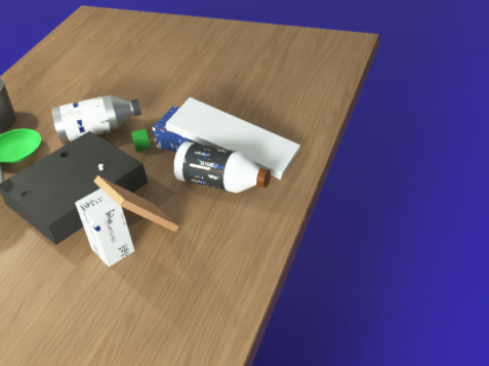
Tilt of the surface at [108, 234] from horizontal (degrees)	90
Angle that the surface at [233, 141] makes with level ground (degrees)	14
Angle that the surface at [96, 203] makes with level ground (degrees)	0
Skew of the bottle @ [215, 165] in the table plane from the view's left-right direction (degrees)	24
